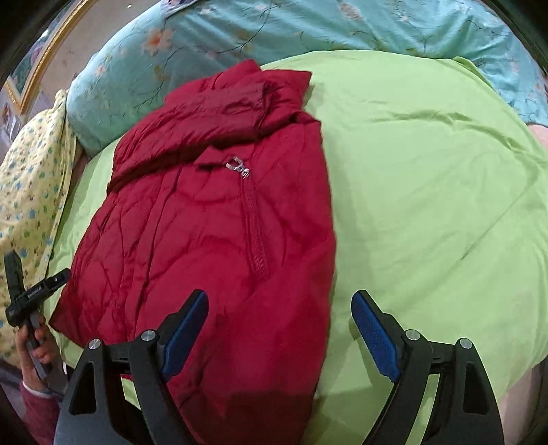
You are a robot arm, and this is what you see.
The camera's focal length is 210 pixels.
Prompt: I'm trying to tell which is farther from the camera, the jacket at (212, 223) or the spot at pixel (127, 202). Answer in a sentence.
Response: Of the jacket at (212, 223) and the spot at pixel (127, 202), the more distant from the viewpoint is the spot at pixel (127, 202).

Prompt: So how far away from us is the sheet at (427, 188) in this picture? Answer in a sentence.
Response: The photo places the sheet at (427, 188) at a depth of 18 cm.

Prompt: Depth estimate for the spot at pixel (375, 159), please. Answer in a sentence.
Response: The spot at pixel (375, 159) lies at roughly 22 cm from the camera.

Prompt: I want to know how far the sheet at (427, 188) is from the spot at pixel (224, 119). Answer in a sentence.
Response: Measured point to point, the sheet at (427, 188) and the spot at pixel (224, 119) are 28 cm apart.

